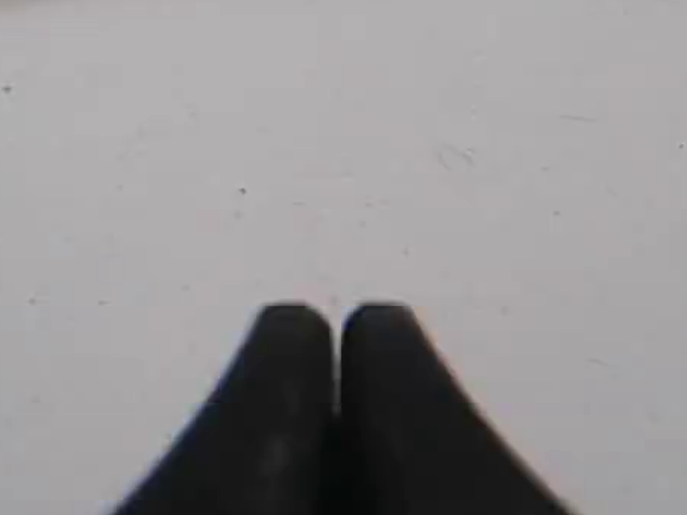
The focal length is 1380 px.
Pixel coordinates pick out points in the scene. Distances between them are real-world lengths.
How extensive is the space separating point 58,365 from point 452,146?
0.13m

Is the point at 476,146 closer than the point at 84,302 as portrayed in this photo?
No

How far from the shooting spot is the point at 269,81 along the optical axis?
0.40m

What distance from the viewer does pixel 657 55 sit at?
435mm

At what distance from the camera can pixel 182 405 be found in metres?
0.32

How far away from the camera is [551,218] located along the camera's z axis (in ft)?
1.24

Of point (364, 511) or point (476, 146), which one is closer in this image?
point (364, 511)

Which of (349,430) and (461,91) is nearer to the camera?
(349,430)

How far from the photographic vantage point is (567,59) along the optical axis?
16.78 inches

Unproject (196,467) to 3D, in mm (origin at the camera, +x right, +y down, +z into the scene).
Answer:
(-9, 13, 88)

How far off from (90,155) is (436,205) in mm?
94

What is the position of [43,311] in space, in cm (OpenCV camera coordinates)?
(-7.1, 1.2, 32.7)

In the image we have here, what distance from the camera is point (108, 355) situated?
32.2cm

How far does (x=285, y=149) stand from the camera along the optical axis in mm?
378

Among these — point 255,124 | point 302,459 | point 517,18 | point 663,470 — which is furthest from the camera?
point 517,18

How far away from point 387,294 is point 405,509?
0.27 meters

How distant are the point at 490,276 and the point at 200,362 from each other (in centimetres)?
8.1

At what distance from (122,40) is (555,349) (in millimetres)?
155

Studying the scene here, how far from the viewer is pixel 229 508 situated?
0.270ft

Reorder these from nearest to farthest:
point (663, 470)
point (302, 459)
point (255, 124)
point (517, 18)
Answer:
point (302, 459), point (663, 470), point (255, 124), point (517, 18)

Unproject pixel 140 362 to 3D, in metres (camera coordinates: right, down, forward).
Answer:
(-0.047, 0.024, 0.322)

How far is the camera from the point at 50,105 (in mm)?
375

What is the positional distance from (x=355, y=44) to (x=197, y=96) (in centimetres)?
5.6
